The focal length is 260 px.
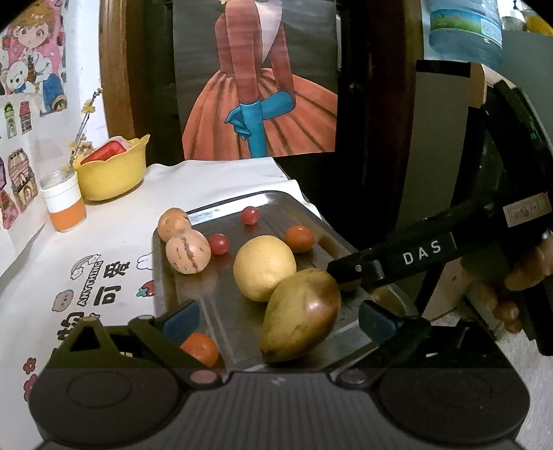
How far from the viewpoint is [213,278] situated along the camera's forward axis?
0.866ft

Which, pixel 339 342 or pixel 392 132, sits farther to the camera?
pixel 392 132

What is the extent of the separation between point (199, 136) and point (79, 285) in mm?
715

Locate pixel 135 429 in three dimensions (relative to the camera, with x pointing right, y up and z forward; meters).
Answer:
(-0.029, -0.038, 0.035)

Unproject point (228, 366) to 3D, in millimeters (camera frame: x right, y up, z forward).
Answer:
(-39, -97, 177)

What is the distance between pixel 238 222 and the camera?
14.11 inches

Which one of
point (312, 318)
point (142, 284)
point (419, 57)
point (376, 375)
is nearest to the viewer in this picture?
point (376, 375)

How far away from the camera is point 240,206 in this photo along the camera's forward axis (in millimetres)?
384

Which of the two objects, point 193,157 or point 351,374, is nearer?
point 351,374

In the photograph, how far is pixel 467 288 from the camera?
87.5cm

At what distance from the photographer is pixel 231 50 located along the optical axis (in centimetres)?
68.5

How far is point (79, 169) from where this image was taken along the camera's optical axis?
14.61 inches

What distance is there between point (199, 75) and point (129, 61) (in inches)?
11.05

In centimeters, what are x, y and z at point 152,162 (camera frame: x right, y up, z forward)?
(-41.5, 25.4, 74.3)

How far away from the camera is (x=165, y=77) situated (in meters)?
0.668

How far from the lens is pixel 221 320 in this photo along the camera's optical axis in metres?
0.217

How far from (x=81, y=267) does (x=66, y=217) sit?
16.0 cm

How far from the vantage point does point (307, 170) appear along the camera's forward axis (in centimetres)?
102.9

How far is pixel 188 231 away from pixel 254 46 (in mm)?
788

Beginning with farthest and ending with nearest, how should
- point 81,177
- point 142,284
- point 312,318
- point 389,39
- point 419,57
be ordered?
point 389,39 > point 419,57 > point 81,177 > point 142,284 > point 312,318

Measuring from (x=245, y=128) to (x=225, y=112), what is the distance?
9.5cm

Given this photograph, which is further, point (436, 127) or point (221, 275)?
point (436, 127)

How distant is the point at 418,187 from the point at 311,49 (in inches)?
24.88
